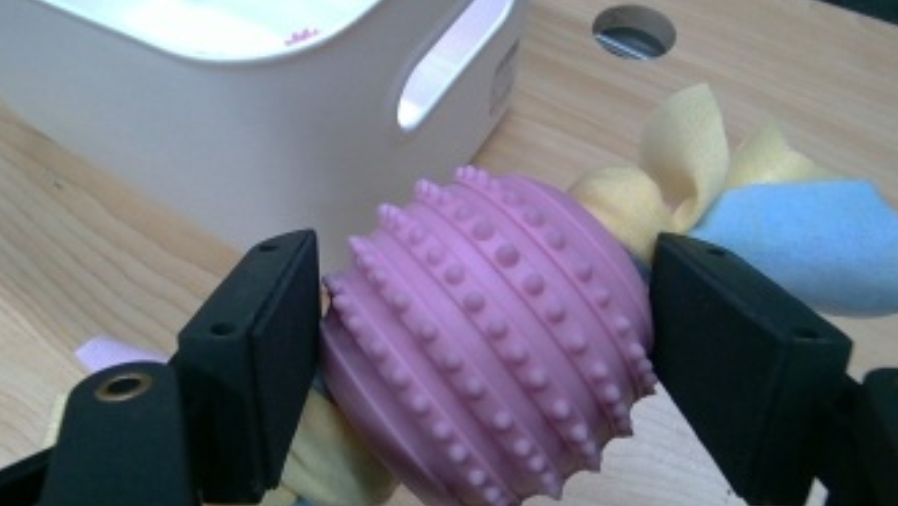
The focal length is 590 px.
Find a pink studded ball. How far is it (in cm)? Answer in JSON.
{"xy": [488, 328], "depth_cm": 8.0}
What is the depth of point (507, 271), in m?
0.083
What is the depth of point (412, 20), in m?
0.169
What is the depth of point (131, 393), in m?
0.064
